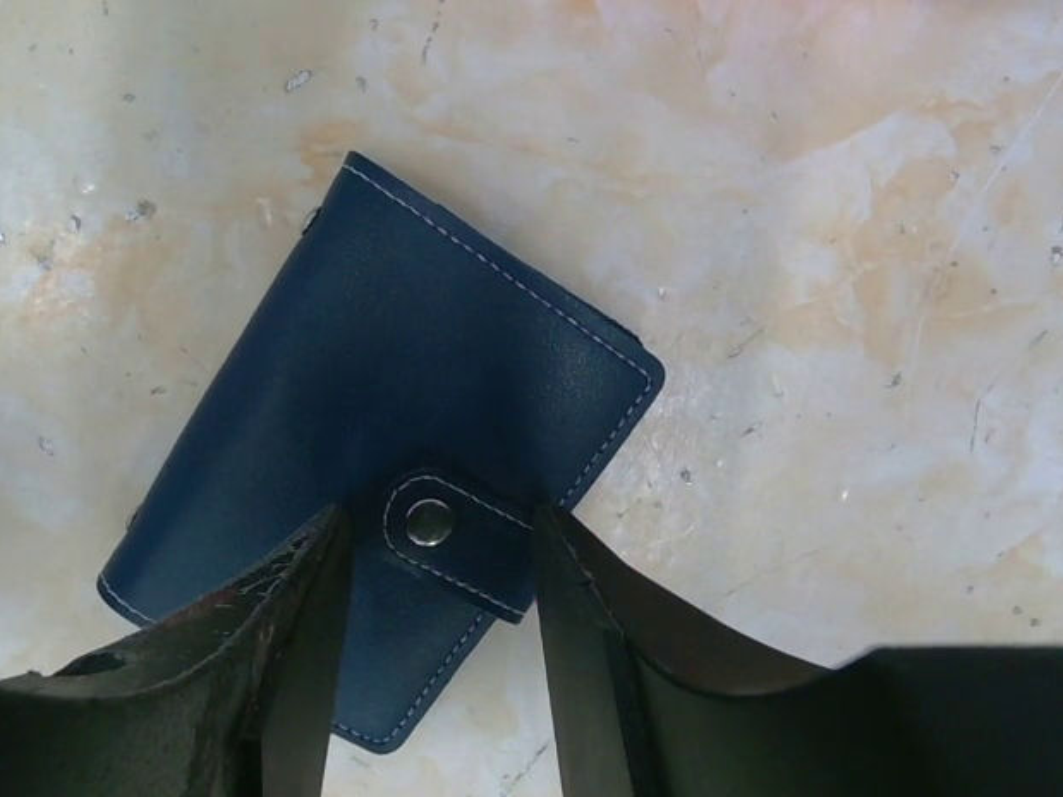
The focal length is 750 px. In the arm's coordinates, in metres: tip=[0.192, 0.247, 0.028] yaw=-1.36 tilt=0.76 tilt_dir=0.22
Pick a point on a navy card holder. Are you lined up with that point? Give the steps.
Navy card holder: at (425, 370)
Where the gripper would land, going straight down: (446, 519)
Offset right in the picture ≈ -0.005 m
Offset up in the picture ≈ 0.030 m
Picture right, in the arm's axes = (cos(yaw), sin(yaw)) = (cos(-1.36), sin(-1.36)) = (0.209, -0.978)
Picture up, in the arm's axes = (-sin(yaw), cos(yaw)) = (0.978, 0.209)
Move = offset right · picture right + offset up · picture up = -0.005 · (0.209, -0.978) + 0.030 · (0.978, 0.209) = (0.028, 0.011) m
Target = tip + move = (0.192, 0.247) + (0.028, 0.011) = (0.220, 0.258) m
Length of the move = √(0.028² + 0.011²) = 0.030 m
Lined up (within 0.02 m)? 0.030 ≥ 0.02, so no
